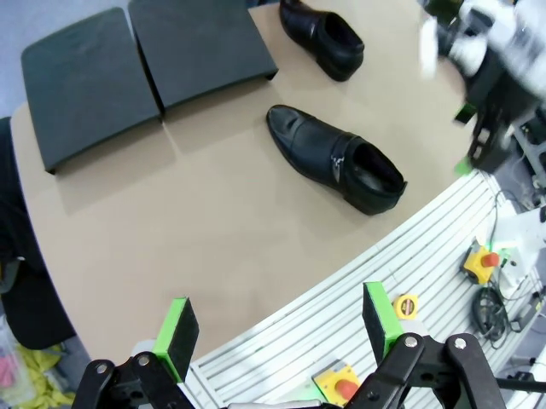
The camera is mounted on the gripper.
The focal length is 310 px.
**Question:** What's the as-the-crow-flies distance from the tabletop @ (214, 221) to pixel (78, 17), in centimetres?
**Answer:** That's roughly 200.0 centimetres.

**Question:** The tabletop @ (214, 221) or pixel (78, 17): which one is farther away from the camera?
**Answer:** Pixel (78, 17) is farther.

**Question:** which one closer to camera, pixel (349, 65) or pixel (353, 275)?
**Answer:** Going with pixel (349, 65).

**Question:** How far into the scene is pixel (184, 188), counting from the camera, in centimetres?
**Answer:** Looks like 49.9 centimetres.

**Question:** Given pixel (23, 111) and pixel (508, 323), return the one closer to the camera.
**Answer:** Pixel (23, 111) is nearer the lens.

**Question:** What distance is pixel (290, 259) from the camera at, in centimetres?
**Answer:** 50.4 centimetres from the camera.

